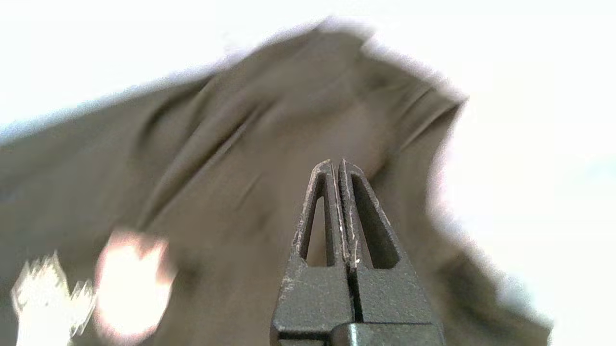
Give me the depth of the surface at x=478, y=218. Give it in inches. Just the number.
8.0
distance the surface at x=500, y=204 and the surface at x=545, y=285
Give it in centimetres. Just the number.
6.1
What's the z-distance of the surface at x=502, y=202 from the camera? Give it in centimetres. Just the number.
20.2
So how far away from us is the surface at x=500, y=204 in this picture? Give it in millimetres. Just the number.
202
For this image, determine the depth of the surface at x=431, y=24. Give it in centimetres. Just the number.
20.4
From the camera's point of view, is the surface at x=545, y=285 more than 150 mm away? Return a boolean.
True
